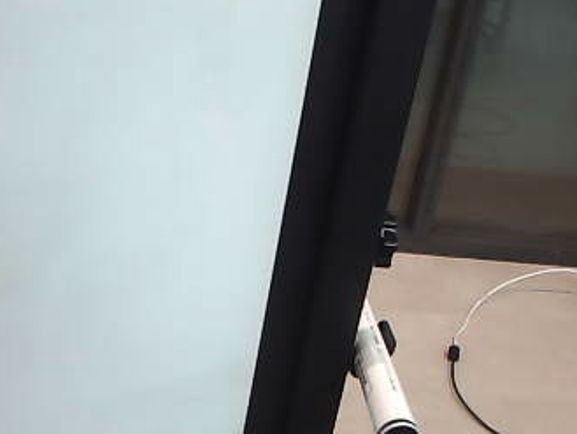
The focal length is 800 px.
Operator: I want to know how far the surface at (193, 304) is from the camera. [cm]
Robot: Close to 32.0 centimetres.
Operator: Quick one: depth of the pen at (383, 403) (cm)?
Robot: Looks like 29.4 centimetres.
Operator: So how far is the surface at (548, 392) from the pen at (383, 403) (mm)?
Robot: Roughly 1593 millimetres.
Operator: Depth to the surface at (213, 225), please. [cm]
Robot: 30.5 centimetres from the camera.
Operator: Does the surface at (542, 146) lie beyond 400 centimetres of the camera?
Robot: no
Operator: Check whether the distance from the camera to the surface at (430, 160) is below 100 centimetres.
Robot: no
